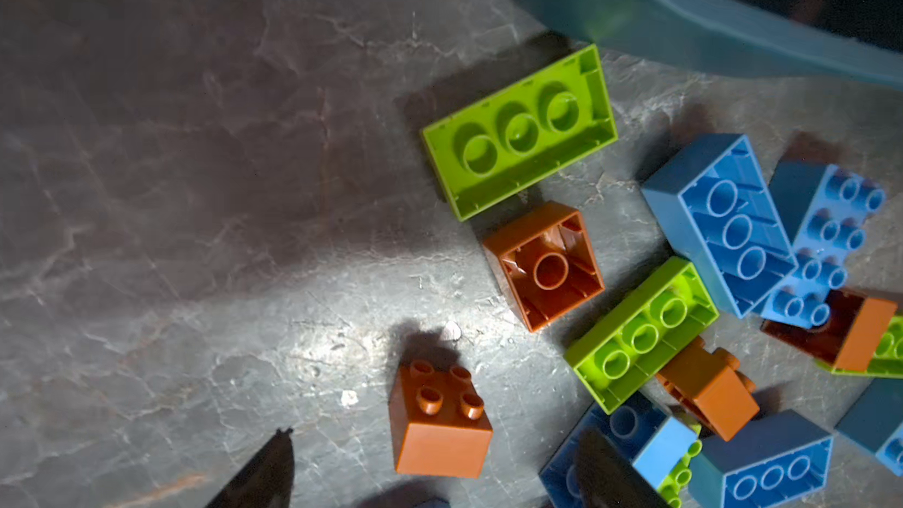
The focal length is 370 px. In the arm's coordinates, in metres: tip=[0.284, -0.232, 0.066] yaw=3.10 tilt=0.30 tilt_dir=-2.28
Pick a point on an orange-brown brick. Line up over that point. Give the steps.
Orange-brown brick: at (441, 423)
Going straight down, the gripper lands at: (404, 339)
Error right in the picture ≈ 0.009 m
Error up in the picture ≈ -0.016 m
Picture right, in the arm's axes = (cos(yaw), sin(yaw)) = (cos(3.10), sin(3.10)) = (-0.999, 0.042)
Picture up, in the arm's axes = (-sin(yaw), cos(yaw)) = (-0.042, -0.999)
Move = error right * picture right + error up * picture up = 0.009 * (-0.999, 0.042) + (-0.016) * (-0.042, -0.999) = (-0.008, 0.016) m
Goal = tip + move = (0.284, -0.232) + (-0.008, 0.016) = (0.276, -0.216) m
Length of the move = sqrt((-0.008)^2 + 0.016^2) = 0.018 m
Lined up to begin with (within 0.02 m)? 0.018 < 0.02, so yes
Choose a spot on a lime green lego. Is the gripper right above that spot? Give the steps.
Lime green lego: at (539, 125)
Going straight down, the gripper lands at: (404, 339)
Error right in the picture ≈ 0.049 m
Error up in the picture ≈ 0.078 m
Picture right, in the arm's axes = (cos(yaw), sin(yaw)) = (cos(3.10), sin(3.10)) = (-0.999, 0.042)
Picture up, in the arm's axes = (-sin(yaw), cos(yaw)) = (-0.042, -0.999)
Move = error right * picture right + error up * picture up = 0.049 * (-0.999, 0.042) + 0.078 * (-0.042, -0.999) = (-0.052, -0.076) m
Goal = tip + move = (0.284, -0.232) + (-0.052, -0.076) = (0.232, -0.308) m
Length of the move = sqrt((-0.052)^2 + (-0.076)^2) = 0.092 m
Lined up (within 0.02 m)? 0.092 >= 0.02, so no
